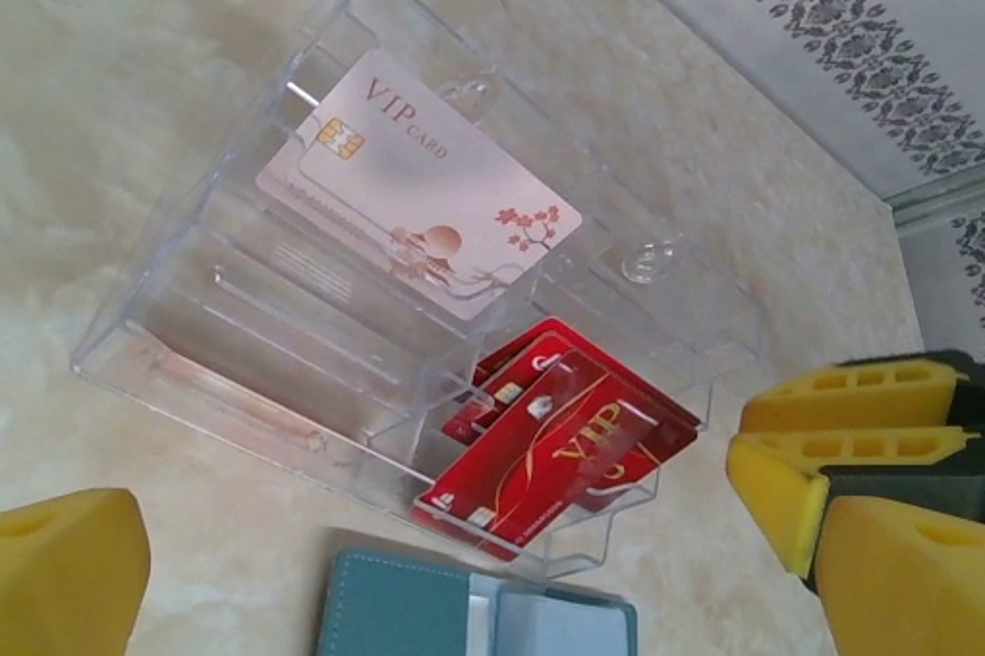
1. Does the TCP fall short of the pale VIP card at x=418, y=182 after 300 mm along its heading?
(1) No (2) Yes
1
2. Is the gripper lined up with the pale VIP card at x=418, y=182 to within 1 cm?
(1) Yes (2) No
2
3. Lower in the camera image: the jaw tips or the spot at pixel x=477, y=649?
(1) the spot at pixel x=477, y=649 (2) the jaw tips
1
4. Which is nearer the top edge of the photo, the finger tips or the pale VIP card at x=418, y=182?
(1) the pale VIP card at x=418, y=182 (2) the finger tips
1
